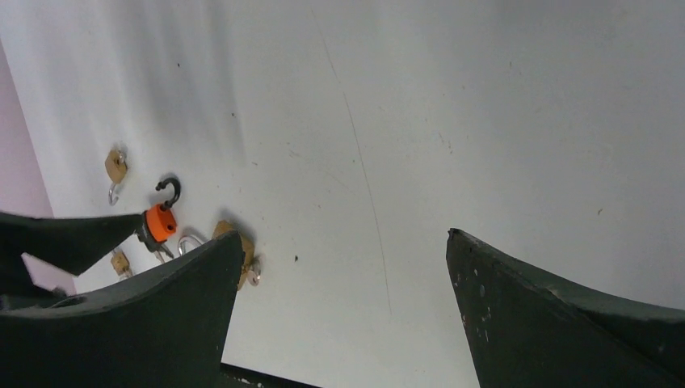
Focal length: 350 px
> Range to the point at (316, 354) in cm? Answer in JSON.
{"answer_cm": 35.7}
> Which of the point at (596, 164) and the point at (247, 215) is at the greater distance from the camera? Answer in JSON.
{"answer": "point at (247, 215)"}
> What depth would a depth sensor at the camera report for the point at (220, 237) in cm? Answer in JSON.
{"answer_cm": 12.9}
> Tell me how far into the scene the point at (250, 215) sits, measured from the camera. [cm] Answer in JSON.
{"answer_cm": 36.4}
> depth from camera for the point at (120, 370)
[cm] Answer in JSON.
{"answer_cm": 6.9}
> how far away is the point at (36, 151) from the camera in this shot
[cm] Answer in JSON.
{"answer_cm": 62.2}
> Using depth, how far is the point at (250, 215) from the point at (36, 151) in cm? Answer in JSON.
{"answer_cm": 53.6}
